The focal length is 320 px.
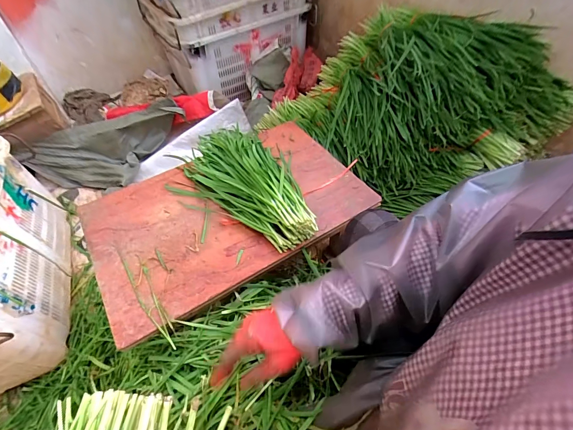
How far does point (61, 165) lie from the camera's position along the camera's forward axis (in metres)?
1.318

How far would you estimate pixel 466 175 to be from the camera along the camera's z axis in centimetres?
96.5

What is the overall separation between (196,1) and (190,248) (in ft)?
3.864

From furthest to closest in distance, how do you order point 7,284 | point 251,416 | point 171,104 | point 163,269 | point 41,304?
point 171,104 > point 41,304 > point 7,284 > point 163,269 > point 251,416

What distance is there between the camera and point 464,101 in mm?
856

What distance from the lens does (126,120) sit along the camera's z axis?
135.1 cm

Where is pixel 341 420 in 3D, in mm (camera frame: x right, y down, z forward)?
(71, 267, 413)

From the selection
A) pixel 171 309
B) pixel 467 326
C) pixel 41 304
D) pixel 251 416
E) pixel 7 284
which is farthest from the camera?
pixel 41 304

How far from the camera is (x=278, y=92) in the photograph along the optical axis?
1488 mm

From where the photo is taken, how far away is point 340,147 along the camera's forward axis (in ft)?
3.422

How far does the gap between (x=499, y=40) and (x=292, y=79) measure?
0.799m

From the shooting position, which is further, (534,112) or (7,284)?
(534,112)

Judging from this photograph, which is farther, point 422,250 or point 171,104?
point 171,104

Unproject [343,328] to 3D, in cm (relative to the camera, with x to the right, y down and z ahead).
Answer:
(6.7, 13.4, 37.6)

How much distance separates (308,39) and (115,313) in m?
1.482

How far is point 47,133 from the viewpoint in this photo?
1.305 m

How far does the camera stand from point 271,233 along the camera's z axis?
2.133ft

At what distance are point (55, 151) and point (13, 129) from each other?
0.485ft

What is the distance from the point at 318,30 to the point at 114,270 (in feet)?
4.668

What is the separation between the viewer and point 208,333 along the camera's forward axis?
1.858ft

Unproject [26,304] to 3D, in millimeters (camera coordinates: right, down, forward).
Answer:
(-658, 227, 807)

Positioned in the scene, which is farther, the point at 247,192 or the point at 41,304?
the point at 41,304

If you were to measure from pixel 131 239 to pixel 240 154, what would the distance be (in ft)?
1.040
